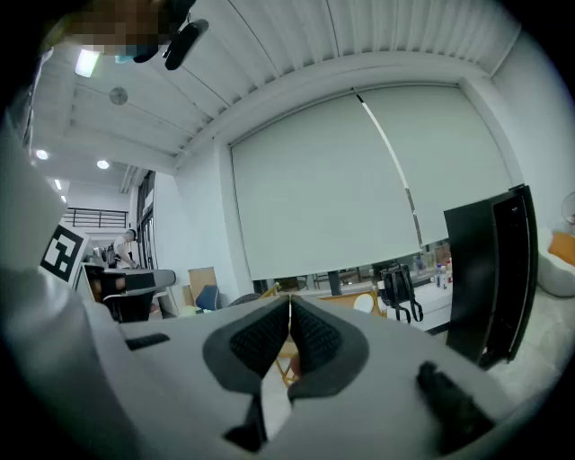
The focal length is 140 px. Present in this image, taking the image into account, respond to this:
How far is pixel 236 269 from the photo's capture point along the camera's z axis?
1373 mm

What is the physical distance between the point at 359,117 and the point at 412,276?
70.91 inches

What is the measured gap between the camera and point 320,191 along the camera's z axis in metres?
1.236

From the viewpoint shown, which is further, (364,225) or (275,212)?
(275,212)

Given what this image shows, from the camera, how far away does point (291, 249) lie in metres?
1.325

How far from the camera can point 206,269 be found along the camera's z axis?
151.2 centimetres

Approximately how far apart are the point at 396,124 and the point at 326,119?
0.747 meters

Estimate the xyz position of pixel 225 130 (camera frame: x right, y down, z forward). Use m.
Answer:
(-0.870, -1.346, 1.495)

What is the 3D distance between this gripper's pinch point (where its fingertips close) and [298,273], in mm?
1247

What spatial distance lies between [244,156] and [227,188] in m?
0.475

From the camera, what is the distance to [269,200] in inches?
56.09

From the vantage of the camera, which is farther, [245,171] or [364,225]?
[245,171]

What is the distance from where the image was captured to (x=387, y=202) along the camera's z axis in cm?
101.9

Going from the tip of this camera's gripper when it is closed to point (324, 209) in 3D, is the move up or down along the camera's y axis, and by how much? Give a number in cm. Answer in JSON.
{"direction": "up", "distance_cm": 23.9}

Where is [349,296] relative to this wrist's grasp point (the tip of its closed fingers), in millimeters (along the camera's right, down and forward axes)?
(383, 371, 672)

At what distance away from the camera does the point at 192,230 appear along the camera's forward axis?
165.4 centimetres

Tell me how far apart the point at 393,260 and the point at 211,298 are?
1.829 meters

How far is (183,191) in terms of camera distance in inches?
71.08

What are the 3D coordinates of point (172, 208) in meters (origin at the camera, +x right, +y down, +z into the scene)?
(-2.072, -0.373, 1.944)

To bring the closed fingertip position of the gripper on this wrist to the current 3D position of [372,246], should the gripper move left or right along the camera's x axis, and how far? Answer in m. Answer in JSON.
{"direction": "right", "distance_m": 0.716}

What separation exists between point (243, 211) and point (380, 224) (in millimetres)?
1430

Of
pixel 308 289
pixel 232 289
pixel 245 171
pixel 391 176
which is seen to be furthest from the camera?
pixel 308 289

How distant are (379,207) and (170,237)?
3085 millimetres

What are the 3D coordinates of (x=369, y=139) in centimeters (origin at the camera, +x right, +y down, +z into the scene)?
(77.2, -87.8, 106.3)

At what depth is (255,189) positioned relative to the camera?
59.02 inches

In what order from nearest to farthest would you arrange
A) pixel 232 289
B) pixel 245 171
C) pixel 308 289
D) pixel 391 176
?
pixel 391 176
pixel 232 289
pixel 245 171
pixel 308 289

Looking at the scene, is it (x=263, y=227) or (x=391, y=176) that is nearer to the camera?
(x=391, y=176)
